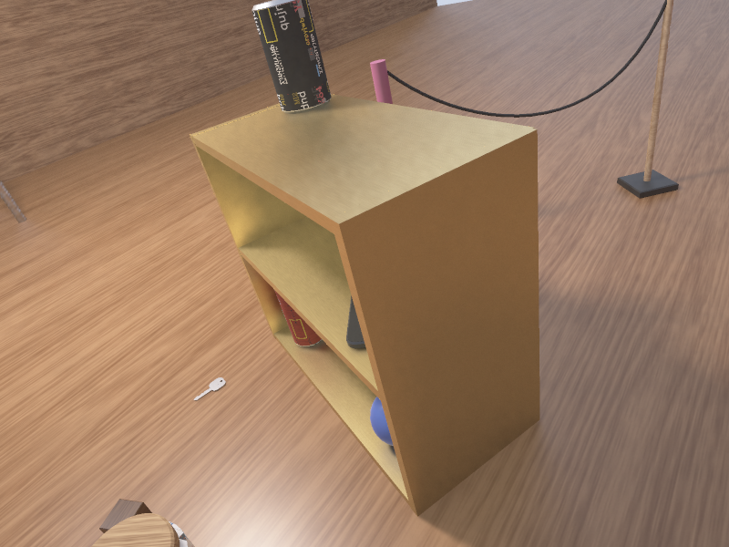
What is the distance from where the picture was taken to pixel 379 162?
1.253 ft

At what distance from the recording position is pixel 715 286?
2.218 feet

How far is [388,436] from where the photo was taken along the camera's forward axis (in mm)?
519

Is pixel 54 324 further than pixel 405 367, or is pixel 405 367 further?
pixel 54 324

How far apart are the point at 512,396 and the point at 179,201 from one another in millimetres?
1263

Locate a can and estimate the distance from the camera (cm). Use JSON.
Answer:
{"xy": [292, 54], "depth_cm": 54.3}

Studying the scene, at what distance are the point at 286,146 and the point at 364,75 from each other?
225.4cm

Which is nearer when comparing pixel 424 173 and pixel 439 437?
pixel 424 173

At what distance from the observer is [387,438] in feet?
1.710

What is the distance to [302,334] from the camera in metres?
0.718

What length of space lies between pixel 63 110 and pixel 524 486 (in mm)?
2671

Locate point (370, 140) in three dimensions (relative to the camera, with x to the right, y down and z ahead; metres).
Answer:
(0.005, -0.122, 0.434)

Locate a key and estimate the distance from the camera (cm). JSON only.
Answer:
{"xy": [213, 387], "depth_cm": 71.6}

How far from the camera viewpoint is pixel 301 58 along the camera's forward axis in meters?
0.547

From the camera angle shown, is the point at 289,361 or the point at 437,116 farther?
the point at 289,361

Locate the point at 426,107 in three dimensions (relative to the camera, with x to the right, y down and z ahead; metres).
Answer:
(0.234, -0.623, 1.760)

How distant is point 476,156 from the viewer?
34.9 centimetres

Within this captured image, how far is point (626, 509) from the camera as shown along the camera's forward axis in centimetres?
45.4

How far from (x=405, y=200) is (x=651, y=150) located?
798 millimetres
